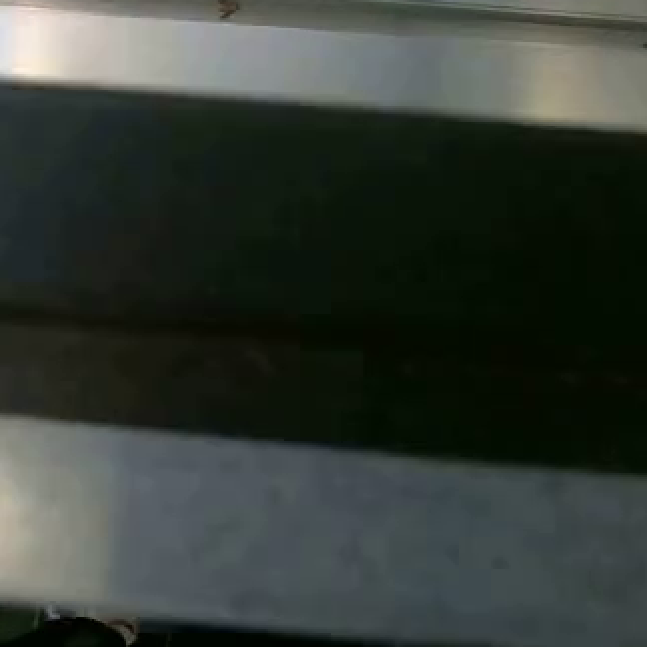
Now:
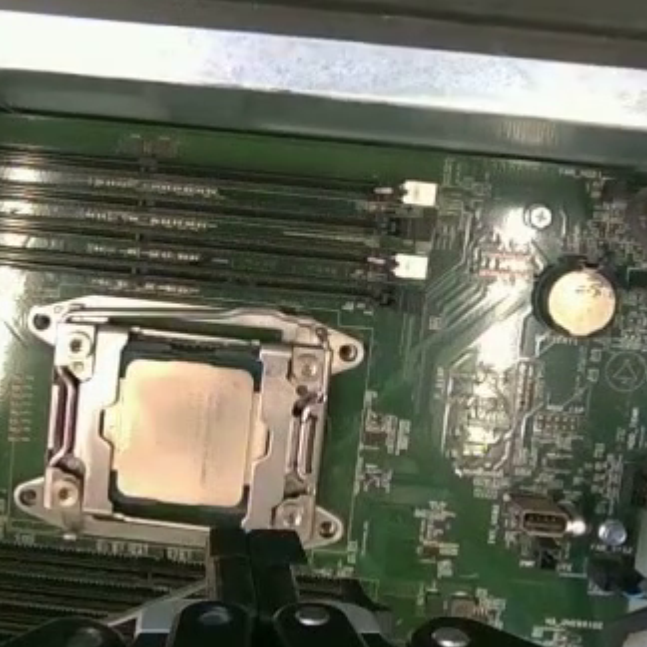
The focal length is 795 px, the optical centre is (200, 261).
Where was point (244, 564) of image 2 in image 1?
out of view
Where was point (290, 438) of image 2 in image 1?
out of view
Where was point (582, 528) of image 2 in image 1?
out of view
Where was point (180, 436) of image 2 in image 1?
out of view
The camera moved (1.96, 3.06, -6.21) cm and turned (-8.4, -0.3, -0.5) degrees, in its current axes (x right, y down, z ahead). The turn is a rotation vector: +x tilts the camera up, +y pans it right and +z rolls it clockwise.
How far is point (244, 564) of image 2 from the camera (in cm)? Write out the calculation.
Match in image 1: out of view, so can't triangulate
Estimated depth ≈ 13.7 cm
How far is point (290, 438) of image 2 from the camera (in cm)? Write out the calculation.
Match in image 1: out of view, so can't triangulate
Estimated depth ≈ 24.0 cm
